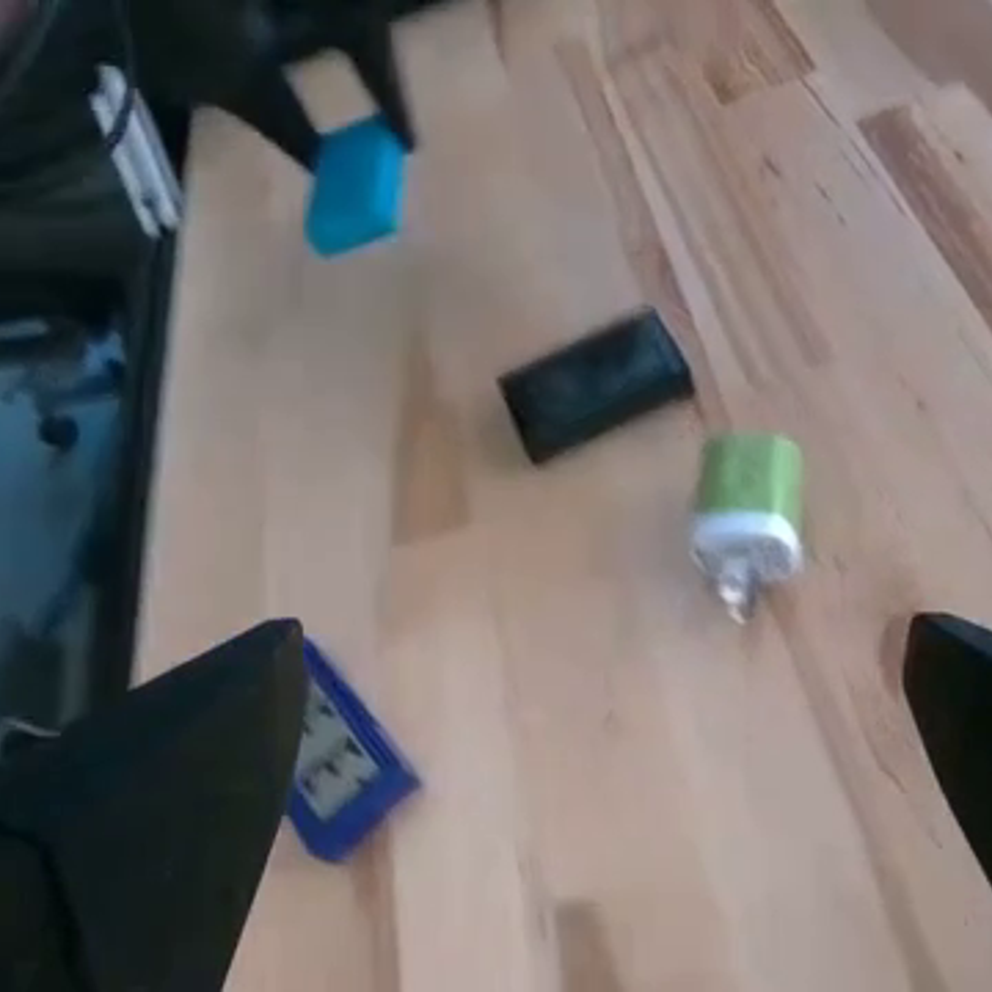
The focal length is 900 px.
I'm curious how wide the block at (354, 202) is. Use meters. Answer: 0.035 meters
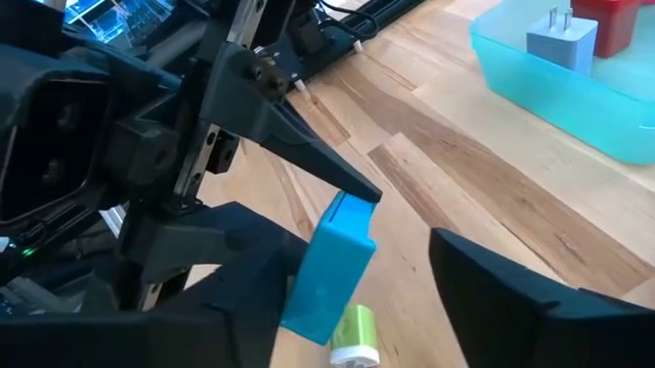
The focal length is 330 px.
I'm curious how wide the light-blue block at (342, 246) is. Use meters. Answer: 0.017 meters
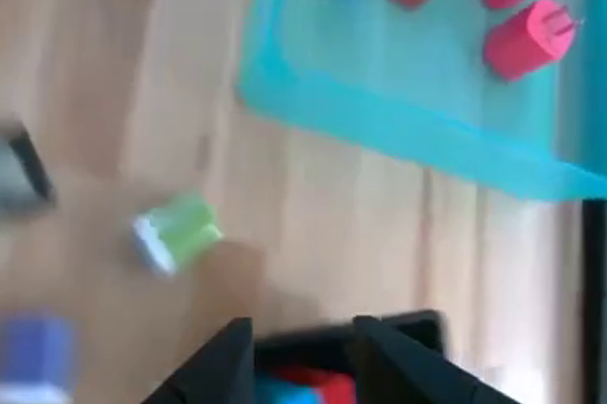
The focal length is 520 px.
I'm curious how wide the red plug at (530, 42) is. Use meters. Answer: 0.036 meters
